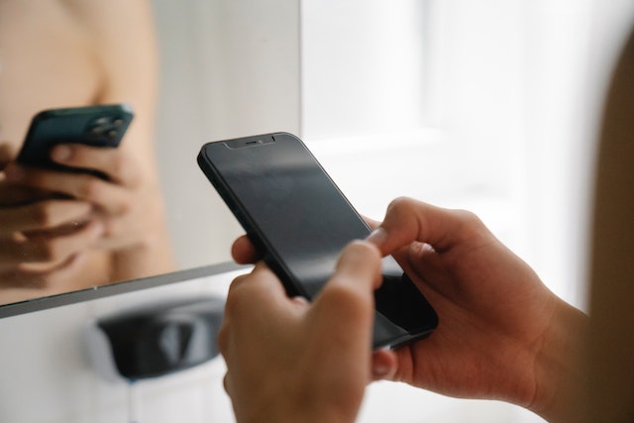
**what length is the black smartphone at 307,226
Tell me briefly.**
Estimated 5.3 inches.

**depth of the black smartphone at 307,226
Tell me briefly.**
Close to 16.8 inches.

